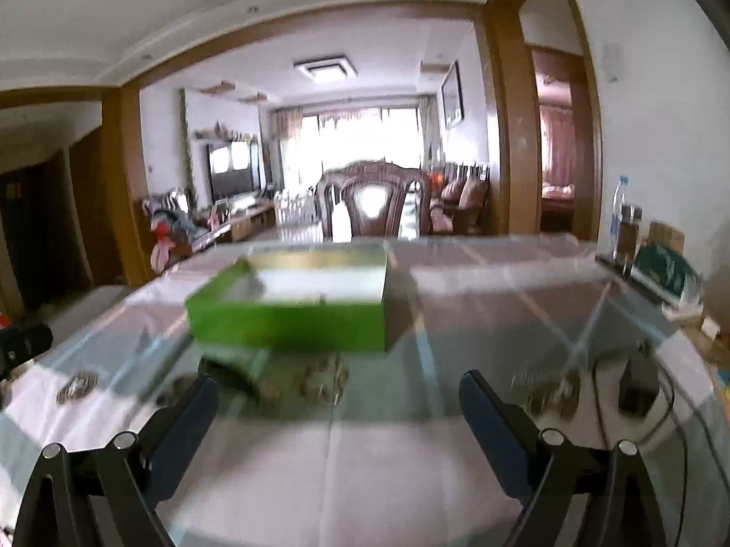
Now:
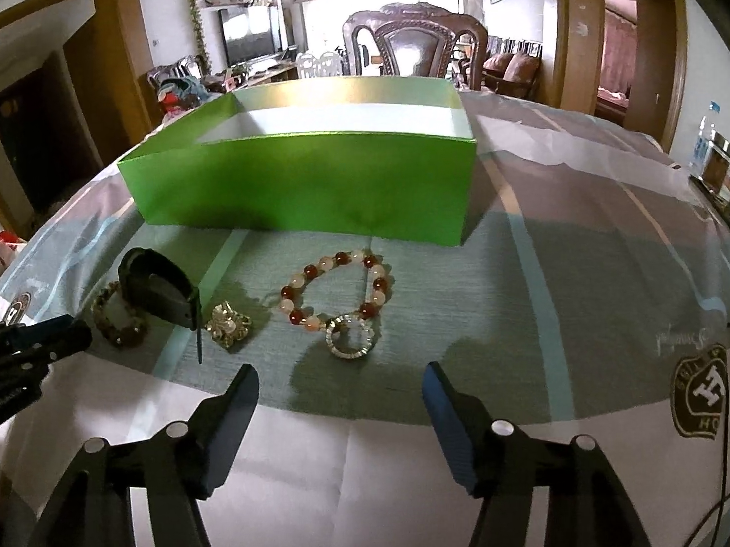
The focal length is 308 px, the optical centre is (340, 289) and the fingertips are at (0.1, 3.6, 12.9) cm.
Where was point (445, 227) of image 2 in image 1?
[376, 345]
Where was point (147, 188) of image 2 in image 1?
[198, 323]
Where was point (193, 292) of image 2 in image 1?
[248, 382]
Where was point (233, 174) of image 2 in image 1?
[254, 320]
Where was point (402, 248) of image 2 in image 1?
[355, 356]
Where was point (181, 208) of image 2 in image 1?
[221, 336]
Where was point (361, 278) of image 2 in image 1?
[334, 371]
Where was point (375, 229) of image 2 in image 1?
[340, 347]
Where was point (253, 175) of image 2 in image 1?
[266, 322]
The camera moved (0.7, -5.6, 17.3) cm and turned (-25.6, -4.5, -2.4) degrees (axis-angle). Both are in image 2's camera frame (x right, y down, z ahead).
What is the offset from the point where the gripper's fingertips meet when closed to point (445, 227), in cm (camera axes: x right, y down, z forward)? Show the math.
Same point in image 1: (376, 345)
Lens distortion: too large to triangulate
Depth ≈ 17.6 cm
Right of the camera ≈ 6.4 cm
Down from the camera ≈ -3.8 cm
Offset = (right, down, depth) - fingertips = (6.4, -3.8, 17.6) - (0.1, 3.6, 12.9) = (6.3, -7.4, 4.7) cm
If I closed now, would that point be between the fingertips? no
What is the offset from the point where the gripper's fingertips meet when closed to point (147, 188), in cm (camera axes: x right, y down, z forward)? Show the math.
Same point in image 1: (198, 323)
Lens distortion: too large to triangulate
Depth ≈ 20.8 cm
Right of the camera ≈ -16.0 cm
Down from the camera ≈ -8.4 cm
Offset = (right, down, depth) - fingertips = (-16.0, -8.4, 20.8) - (0.1, 3.6, 12.9) = (-16.1, -12.0, 7.9) cm
If I closed now, would that point be between the fingertips? no
